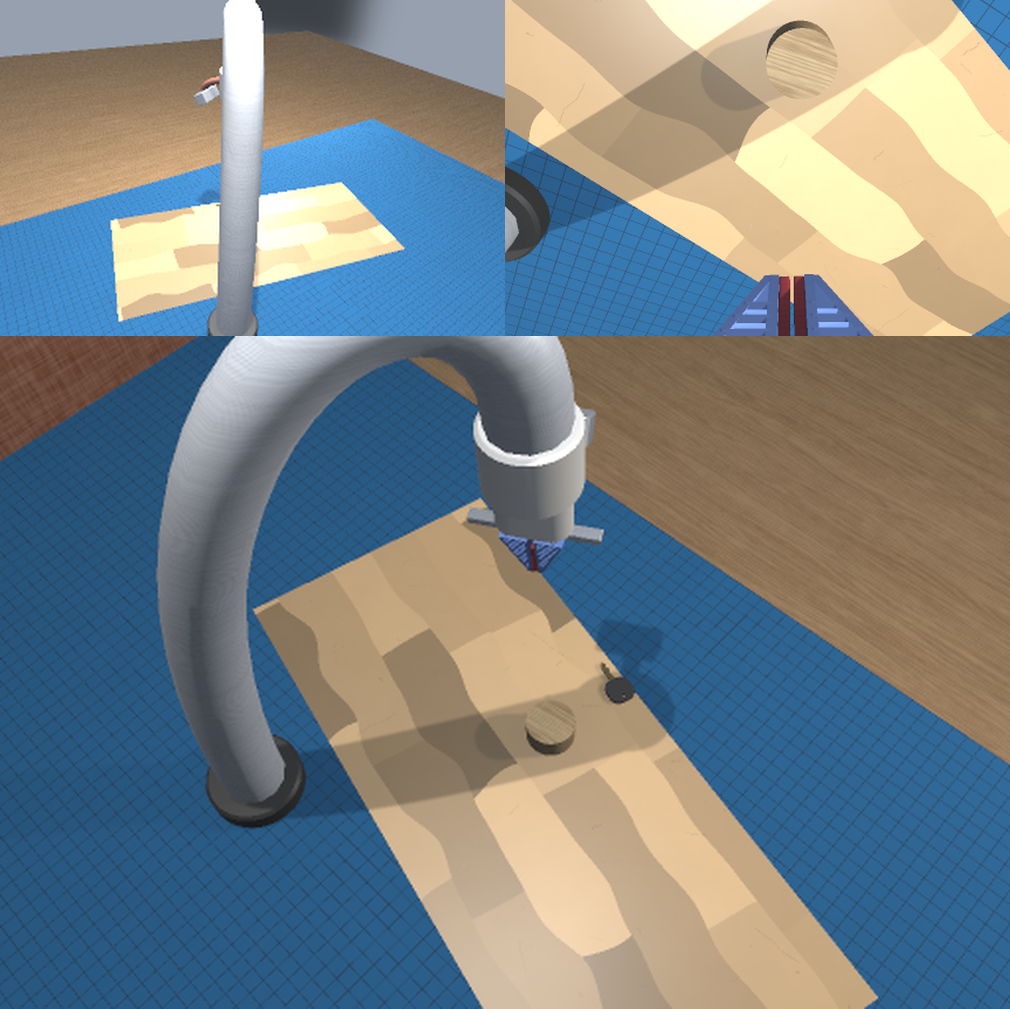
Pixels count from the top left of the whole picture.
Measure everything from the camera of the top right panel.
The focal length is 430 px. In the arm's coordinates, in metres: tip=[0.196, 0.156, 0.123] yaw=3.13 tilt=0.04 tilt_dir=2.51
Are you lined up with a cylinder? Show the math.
Cylinder: at (801, 60)
Going straight down, the gripper lands at: (777, 41)
Gap right in the picture: about 0.015 m
Gap up in the picture: about -0.012 m
Picture right, in the arm's axes = (cos(yaw), sin(yaw)) = (cos(3.13), sin(3.13)) = (-1.000, 0.012)
Picture up, in the arm's axes = (-sin(yaw), cos(yaw)) = (-0.012, -1.000)
Move = gap right * picture right + gap up * picture up = 0.015 * (-1.000, 0.012) + (-0.012) * (-0.012, -1.000) = (-0.015, 0.012) m
Target = tip + move = (0.196, 0.156) + (-0.015, 0.012) = (0.181, 0.168) m
Length of the move = sqrt((-0.015)^2 + 0.012^2) = 0.019 m
Lined up (within 0.02 m)? 0.019 < 0.02, so yes
